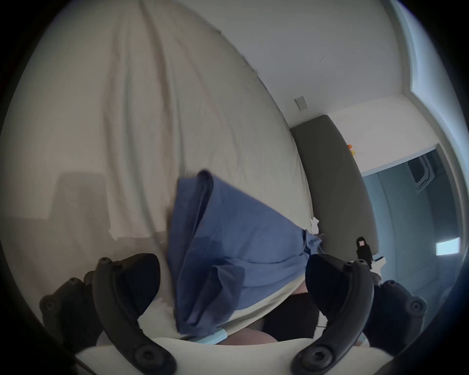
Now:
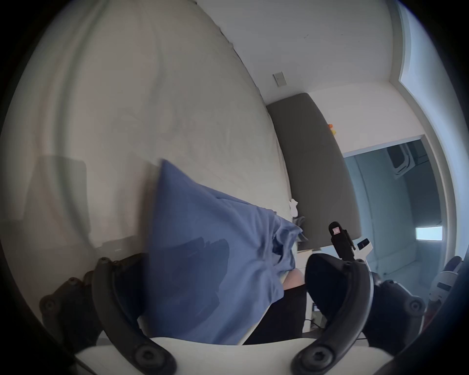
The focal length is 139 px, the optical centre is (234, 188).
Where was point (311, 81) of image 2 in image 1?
[329, 103]
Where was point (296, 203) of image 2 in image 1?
[317, 221]
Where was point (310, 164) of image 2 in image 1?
[331, 185]
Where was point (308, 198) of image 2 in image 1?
[330, 216]
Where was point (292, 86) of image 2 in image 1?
[313, 109]
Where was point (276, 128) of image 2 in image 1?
[300, 150]
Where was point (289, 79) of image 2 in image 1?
[310, 103]
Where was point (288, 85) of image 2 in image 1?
[309, 108]
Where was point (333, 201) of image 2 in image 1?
[351, 218]
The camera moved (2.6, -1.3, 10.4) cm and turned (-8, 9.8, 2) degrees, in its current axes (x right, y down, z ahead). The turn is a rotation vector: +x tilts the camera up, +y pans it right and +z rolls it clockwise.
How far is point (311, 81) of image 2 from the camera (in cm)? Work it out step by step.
Match in image 1: (329, 103)
Lens distortion: too large to triangulate
Depth ≈ 103.8 cm
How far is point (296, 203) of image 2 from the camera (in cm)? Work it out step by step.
Match in image 1: (317, 221)
Lens distortion: too large to triangulate
Depth ≈ 94.0 cm
